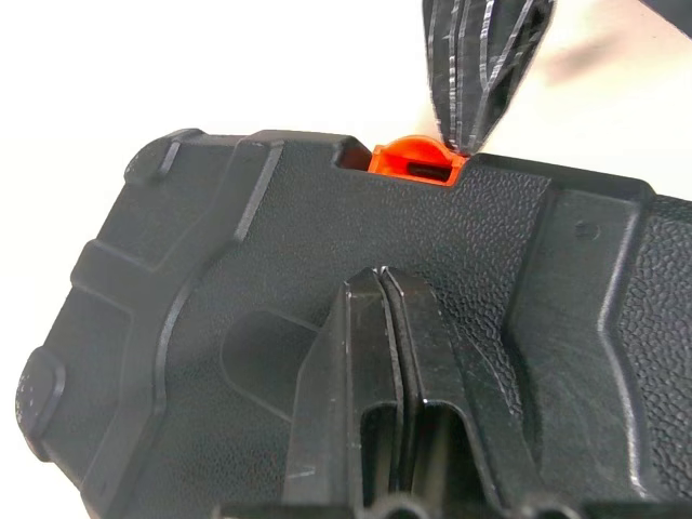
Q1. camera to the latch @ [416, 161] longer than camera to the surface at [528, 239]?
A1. Yep.

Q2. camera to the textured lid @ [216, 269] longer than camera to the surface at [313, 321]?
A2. Yep.

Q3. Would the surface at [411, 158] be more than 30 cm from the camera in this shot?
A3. Nope.

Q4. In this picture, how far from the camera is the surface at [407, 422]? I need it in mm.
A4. Approximately 61 mm.

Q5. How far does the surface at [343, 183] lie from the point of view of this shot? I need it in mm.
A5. Approximately 136 mm.

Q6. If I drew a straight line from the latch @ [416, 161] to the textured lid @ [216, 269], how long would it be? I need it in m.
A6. Approximately 0.08 m.

